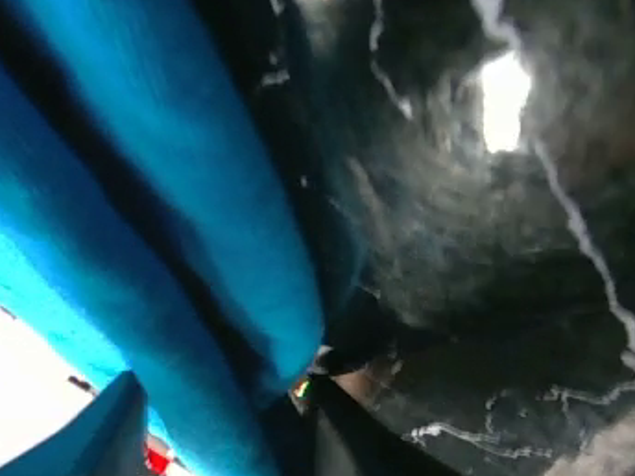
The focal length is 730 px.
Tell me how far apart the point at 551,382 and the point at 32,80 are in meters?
0.066

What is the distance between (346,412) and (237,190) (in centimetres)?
5.8

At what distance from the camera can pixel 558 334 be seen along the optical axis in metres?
0.075

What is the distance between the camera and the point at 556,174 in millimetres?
54

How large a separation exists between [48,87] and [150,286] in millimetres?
29

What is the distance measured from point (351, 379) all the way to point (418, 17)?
0.098m

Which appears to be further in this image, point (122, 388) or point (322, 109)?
point (122, 388)

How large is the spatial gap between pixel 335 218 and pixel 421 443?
0.087 metres

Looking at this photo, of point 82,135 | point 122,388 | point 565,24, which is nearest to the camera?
point 565,24

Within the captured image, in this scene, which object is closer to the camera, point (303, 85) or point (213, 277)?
point (303, 85)

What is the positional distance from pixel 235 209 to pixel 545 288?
31mm

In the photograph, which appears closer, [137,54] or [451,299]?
[137,54]

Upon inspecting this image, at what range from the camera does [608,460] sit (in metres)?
0.099

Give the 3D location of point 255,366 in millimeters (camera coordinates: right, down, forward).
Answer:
(-9, 19, 107)

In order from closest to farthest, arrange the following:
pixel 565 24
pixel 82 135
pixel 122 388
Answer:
pixel 565 24 → pixel 82 135 → pixel 122 388

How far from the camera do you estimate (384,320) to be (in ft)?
0.325

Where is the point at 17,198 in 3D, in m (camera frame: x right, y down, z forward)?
(-0.029, -0.004, 0.068)

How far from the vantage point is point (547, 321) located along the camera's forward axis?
74 mm

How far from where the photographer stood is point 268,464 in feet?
0.412

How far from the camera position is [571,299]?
2.67 inches

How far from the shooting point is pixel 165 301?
0.291ft

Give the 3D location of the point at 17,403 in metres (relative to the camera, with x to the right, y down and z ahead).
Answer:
(-0.779, 0.428, 1.778)

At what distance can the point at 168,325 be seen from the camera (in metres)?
0.091
